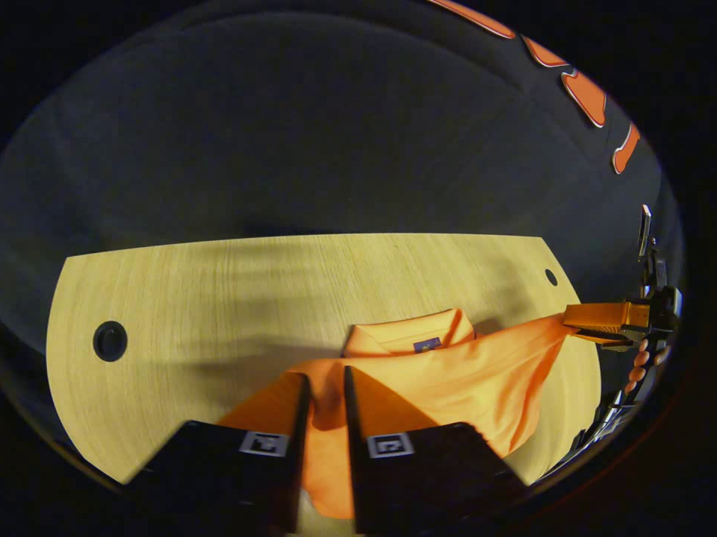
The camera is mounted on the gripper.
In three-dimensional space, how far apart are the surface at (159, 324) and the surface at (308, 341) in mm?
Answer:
182 mm
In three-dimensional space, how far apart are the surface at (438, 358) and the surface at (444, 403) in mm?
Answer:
60 mm
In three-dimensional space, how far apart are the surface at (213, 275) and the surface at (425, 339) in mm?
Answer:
276 mm
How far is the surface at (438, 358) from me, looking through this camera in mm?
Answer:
232 mm
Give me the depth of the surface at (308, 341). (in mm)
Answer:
248 mm
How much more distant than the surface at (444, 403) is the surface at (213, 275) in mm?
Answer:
46 mm
